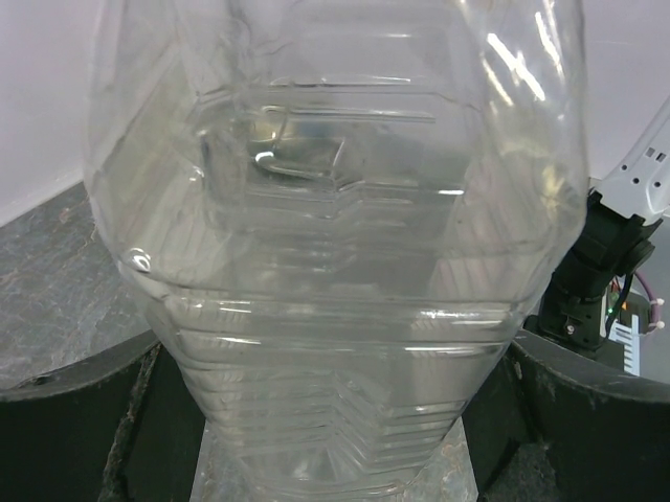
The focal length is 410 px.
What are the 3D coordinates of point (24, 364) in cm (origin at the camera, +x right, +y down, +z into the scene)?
(-34.1, 12.1, 43.8)

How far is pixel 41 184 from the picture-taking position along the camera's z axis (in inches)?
25.17

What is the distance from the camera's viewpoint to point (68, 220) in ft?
1.97

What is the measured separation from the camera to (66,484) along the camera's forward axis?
67 mm

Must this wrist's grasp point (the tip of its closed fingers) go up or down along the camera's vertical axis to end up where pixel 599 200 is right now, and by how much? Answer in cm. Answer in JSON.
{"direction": "up", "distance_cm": 7.6}

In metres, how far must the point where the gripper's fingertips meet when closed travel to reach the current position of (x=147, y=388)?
0.07

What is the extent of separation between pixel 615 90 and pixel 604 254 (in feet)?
1.14

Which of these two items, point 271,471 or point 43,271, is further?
point 43,271

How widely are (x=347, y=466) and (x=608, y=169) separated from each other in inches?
32.73

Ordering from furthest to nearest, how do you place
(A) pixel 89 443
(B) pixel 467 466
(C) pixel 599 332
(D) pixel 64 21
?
(D) pixel 64 21 > (C) pixel 599 332 > (B) pixel 467 466 > (A) pixel 89 443

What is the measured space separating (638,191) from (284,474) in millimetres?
473

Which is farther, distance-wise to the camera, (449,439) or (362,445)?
(449,439)

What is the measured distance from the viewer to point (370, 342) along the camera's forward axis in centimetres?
6.9

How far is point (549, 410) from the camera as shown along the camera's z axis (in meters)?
0.08

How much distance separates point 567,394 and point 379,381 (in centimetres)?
3.4

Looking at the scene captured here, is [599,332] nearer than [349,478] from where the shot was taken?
No

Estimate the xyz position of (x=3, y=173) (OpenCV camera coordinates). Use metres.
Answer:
(-0.490, -0.115, 0.589)

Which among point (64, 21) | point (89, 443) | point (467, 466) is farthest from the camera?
point (64, 21)

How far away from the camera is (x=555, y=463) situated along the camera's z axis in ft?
0.25

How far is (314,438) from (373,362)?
1.8 cm

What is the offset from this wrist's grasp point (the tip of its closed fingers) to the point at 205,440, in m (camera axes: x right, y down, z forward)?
(-0.128, 0.163, 0.242)

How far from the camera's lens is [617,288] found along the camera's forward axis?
562 mm

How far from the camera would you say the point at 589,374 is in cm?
7.9

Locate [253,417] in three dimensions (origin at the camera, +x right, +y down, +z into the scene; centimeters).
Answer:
(-1.5, 2.9, 7.2)

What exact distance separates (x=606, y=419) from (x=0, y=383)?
545 millimetres

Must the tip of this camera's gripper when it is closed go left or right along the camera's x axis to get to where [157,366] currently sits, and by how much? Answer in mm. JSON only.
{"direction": "left", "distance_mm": 41}

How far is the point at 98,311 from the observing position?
1.611 ft
